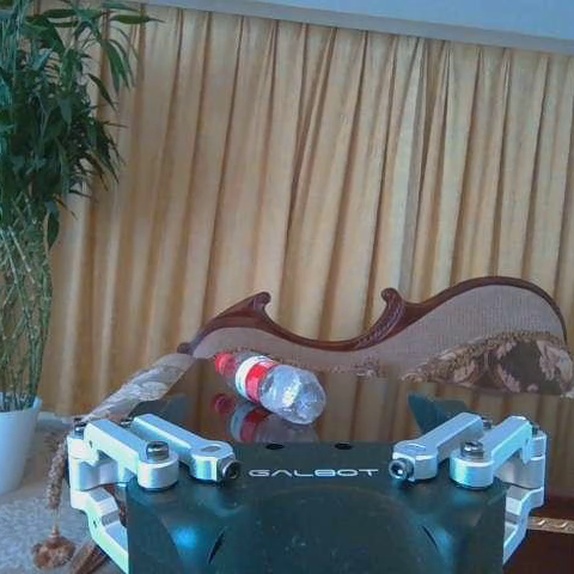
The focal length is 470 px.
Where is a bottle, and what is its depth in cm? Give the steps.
Location: (289, 391)
Endpoints: (261, 404), (276, 363)
Apparent size = sqrt((276 - 261)^2 + (404 - 363)^2) = 44 px
Real size ≈ 5.5 cm
Distance = focal length * real size / apparent size = 470 * 5.5 / 44 = 58.8 cm
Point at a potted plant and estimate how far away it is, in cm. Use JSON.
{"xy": [13, 108], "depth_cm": 172.7}
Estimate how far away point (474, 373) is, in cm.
179.6
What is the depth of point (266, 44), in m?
2.538
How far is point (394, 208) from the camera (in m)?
2.554
